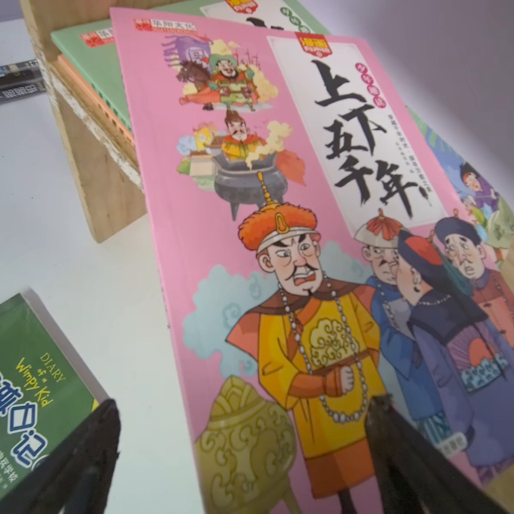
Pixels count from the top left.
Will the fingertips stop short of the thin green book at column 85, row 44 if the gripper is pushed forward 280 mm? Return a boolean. False
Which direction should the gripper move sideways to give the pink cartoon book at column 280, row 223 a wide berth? left
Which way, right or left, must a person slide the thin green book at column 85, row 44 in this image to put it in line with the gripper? right
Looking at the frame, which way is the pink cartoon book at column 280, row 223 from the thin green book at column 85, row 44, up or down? down
